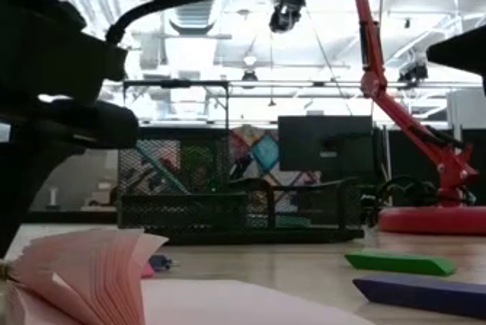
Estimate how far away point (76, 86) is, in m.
0.21
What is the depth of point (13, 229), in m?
0.26
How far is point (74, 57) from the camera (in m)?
0.21
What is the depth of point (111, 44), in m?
0.22
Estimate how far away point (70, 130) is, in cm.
28.9
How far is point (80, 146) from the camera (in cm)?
27.1
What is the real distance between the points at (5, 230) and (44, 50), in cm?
11.3
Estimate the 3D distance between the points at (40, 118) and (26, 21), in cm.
9.1
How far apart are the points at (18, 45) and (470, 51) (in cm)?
37.9
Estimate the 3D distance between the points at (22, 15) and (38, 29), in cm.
0.8
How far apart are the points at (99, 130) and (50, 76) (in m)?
0.08
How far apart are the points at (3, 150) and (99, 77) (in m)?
0.10
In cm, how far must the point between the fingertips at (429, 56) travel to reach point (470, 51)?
3.2
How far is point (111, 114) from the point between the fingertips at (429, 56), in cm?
30.5
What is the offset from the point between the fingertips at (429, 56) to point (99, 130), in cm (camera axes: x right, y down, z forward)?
-27.0, 7.2, -14.6
